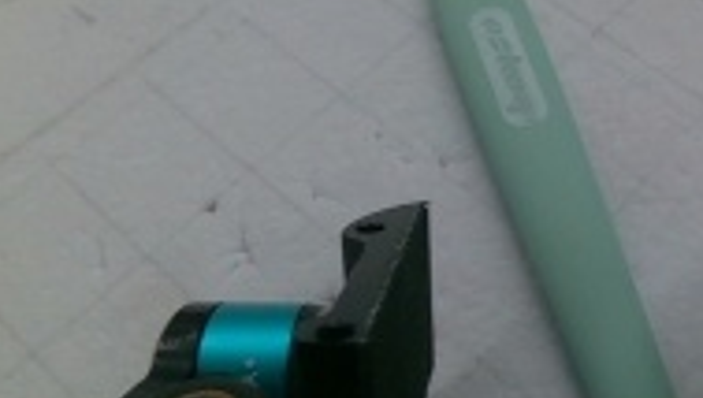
the point at (303, 221) z-depth (cm) ... 13
the mint-green spatula handle at (567, 213) camera range (cm) ... 12
camera-to-point at (593, 187) distance (cm) ... 12
